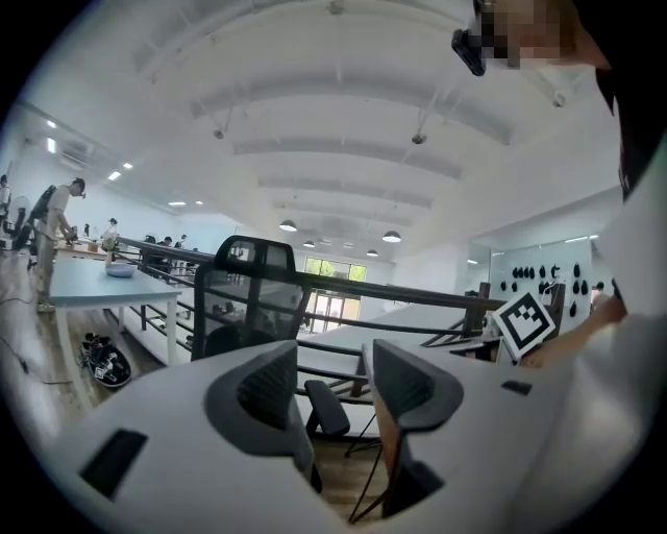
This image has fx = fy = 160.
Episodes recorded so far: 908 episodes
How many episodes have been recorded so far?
908 episodes
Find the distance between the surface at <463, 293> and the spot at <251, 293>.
4.33 m
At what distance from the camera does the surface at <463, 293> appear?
3.14 m
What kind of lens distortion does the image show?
Wide-angle fisheye distortion with dark corners
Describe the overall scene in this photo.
A wide-angle view shows a large, bright indoor space with a white arched ceiling and hanging lamps. A mesh-backed office chair stands by a dark railing, with a pale table holding a bowl to the left and people working in the background. Gripper jaws fill the foreground, and a person leans in at the right.
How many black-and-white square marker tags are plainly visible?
One
